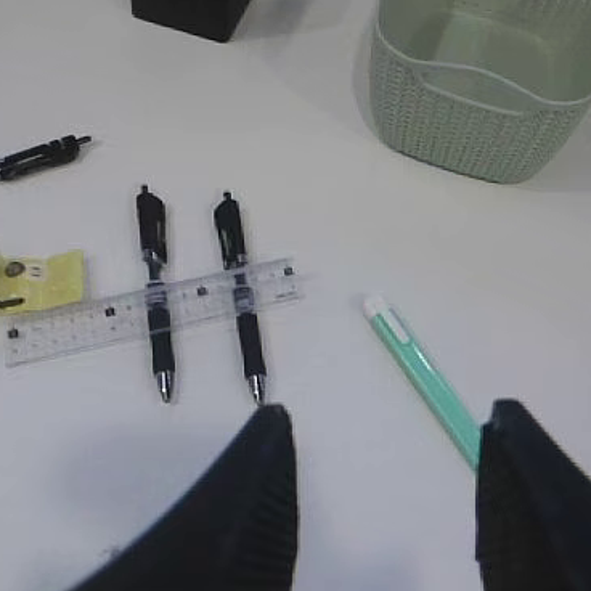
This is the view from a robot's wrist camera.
How far ahead of the fingertips, along the approach axis, is the mint-green pen? -> roughly 0.272 m
do i go right to grab the mint-green pen? -> yes
